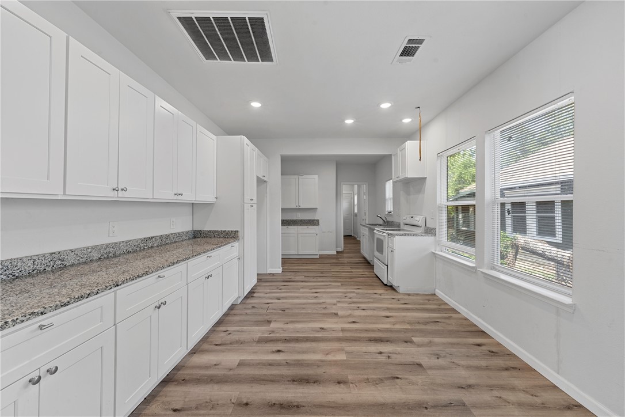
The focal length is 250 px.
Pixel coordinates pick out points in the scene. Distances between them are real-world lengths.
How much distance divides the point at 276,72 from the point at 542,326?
10.6 ft

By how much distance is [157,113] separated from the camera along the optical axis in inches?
87.7

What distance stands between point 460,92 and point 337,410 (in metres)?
3.44

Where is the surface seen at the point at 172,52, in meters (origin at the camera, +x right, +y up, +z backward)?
(-1.26, 1.41, -2.29)

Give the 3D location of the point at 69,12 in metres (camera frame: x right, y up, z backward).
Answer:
(-1.69, 1.36, -1.77)

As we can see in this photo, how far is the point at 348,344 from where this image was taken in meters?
2.43

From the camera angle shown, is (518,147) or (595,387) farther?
(518,147)

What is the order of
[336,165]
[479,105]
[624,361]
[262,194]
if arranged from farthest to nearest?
[336,165] > [262,194] > [479,105] > [624,361]

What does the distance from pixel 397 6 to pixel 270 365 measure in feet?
9.43

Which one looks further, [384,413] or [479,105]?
[479,105]

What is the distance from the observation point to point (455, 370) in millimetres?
2047

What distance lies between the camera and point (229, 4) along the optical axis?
1.75 metres

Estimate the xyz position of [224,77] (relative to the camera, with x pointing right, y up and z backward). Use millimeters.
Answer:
(-938, 1399, -2717)

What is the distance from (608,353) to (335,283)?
3.25m

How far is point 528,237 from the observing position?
2.26m

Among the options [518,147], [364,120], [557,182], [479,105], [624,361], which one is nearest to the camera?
[624,361]

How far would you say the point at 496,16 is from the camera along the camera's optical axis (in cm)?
184

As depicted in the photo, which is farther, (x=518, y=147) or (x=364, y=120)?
(x=364, y=120)

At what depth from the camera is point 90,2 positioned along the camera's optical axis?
1.76 metres

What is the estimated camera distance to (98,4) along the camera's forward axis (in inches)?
70.2

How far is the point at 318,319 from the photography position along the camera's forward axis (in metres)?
2.97

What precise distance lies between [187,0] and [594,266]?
10.5ft

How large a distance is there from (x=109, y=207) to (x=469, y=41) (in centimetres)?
327
